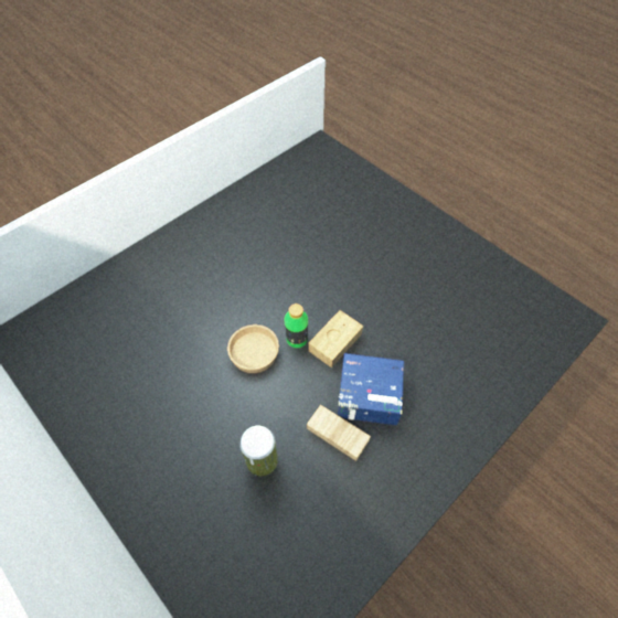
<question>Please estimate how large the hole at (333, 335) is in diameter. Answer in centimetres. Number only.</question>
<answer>3.5</answer>
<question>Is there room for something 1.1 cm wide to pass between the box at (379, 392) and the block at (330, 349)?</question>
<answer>yes</answer>
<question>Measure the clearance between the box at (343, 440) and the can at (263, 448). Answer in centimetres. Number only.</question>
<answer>8.4</answer>
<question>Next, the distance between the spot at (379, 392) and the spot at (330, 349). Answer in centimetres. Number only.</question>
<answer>15.8</answer>
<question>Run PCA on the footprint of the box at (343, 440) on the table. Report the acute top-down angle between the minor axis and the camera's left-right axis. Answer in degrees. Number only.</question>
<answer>56</answer>
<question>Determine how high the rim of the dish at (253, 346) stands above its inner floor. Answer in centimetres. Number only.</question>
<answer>2.4</answer>
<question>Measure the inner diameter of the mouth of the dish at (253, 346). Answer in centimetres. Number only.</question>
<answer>11.1</answer>
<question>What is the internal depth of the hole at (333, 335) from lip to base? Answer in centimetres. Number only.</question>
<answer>0.7</answer>
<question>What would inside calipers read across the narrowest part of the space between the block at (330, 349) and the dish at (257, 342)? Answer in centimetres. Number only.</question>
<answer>7.1</answer>
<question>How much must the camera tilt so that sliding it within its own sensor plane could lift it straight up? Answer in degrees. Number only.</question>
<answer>57</answer>
